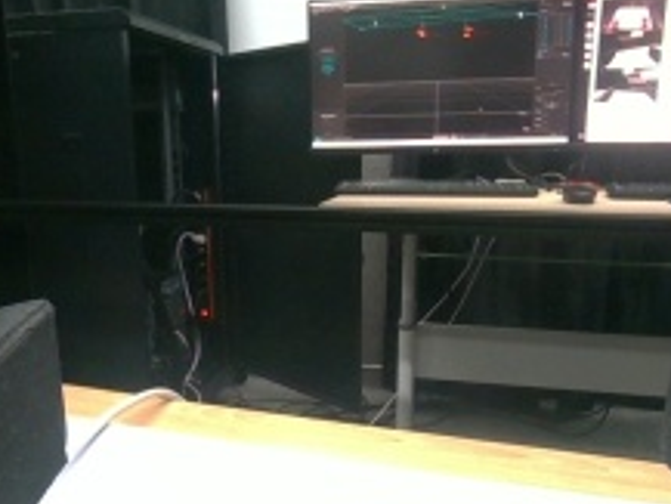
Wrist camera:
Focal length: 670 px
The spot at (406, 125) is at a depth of one hundred seventy-four centimetres.
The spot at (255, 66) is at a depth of two hundred twenty-two centimetres.
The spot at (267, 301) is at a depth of two hundred thirty-two centimetres.
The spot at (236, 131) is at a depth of two hundred twenty-eight centimetres.
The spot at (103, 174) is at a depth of one hundred sixty-eight centimetres.
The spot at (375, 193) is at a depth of one hundred fifty-seven centimetres.
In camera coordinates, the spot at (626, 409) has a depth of two hundred twenty-seven centimetres.
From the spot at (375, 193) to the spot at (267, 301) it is eighty-eight centimetres.
